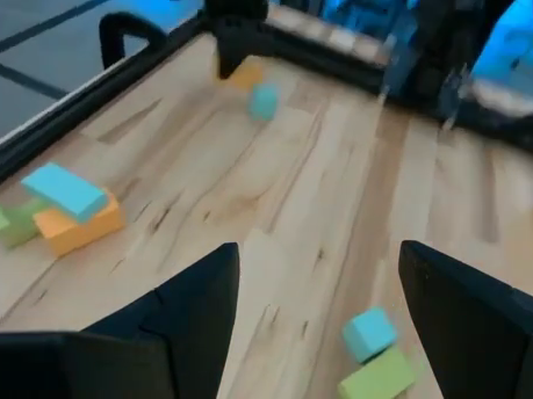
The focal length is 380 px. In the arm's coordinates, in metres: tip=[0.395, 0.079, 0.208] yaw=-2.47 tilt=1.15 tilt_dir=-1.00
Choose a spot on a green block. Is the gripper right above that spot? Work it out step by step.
Green block: at (8, 219)
Spot straight below the gripper: below the image
Offset right in the image ~ -0.194 m
Offset up in the image ~ 0.131 m
Image right, in the arm's axes = (cos(yaw), sin(yaw)) = (cos(-2.47), sin(-2.47)) = (-0.783, -0.622)
Image up, in the arm's axes = (-sin(yaw), cos(yaw)) = (0.622, -0.783)
Move = offset right * image right + offset up * image up = -0.194 * (-0.783, -0.622) + 0.131 * (0.622, -0.783) = (0.233, 0.018) m
Goal = tip + move = (0.395, 0.079) + (0.233, 0.018) = (0.628, 0.097) m
Distance to move = sqrt(0.233**2 + 0.018**2) = 0.234 m
Lined up (within 0.02 m)? 0.234 >= 0.02, so no
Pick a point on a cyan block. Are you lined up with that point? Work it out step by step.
Cyan block: at (264, 96)
Spot straight below the gripper: below the image
Offset right in the image ~ 0.000 m
Offset up in the image ~ 0.359 m
Image right, in the arm's axes = (cos(yaw), sin(yaw)) = (cos(-2.47), sin(-2.47)) = (-0.783, -0.622)
Image up, in the arm's axes = (-sin(yaw), cos(yaw)) = (0.622, -0.783)
Move = offset right * image right + offset up * image up = 0.000 * (-0.783, -0.622) + 0.359 * (0.622, -0.783) = (0.223, -0.281) m
Goal = tip + move = (0.395, 0.079) + (0.223, -0.281) = (0.618, -0.202) m
Distance to move = sqrt(0.223**2 + (-0.281)**2) = 0.359 m
Lined up (within 0.02 m)? 0.359 >= 0.02, so no
